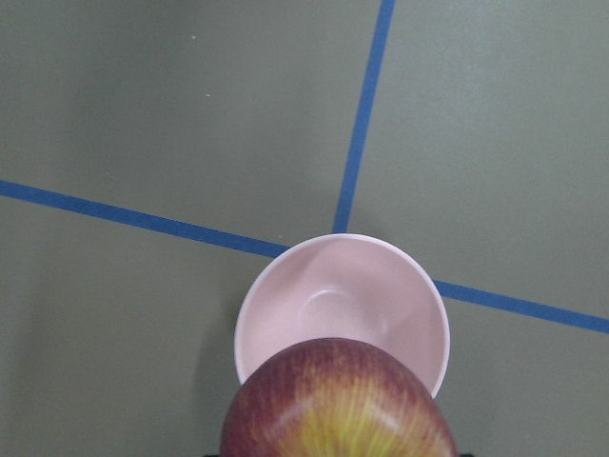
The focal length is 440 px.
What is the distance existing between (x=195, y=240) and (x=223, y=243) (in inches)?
0.75

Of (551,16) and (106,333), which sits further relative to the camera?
(551,16)

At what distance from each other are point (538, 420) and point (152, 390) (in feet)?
0.867

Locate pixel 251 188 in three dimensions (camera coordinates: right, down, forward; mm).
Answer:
(-37, -30, 308)

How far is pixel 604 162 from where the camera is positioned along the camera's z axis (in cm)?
32.1

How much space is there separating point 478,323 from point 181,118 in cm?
25.2

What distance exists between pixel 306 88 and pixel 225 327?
178 millimetres

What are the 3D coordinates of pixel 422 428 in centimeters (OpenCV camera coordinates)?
(4.0, 6.7, 14.9)

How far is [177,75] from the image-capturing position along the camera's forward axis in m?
0.312

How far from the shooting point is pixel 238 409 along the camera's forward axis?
16.2cm

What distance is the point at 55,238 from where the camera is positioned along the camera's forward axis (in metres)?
0.300

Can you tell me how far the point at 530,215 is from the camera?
1.033ft

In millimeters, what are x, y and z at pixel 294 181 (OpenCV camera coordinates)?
(-7, -34, 310)

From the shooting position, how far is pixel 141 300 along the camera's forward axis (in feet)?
0.981

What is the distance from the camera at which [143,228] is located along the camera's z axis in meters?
0.303

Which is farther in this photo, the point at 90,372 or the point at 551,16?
the point at 551,16

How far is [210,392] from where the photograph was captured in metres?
0.296

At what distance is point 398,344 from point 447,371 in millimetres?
47

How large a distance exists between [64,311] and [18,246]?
5.5 centimetres

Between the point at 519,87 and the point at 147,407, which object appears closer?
the point at 147,407

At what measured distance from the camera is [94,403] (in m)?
0.293
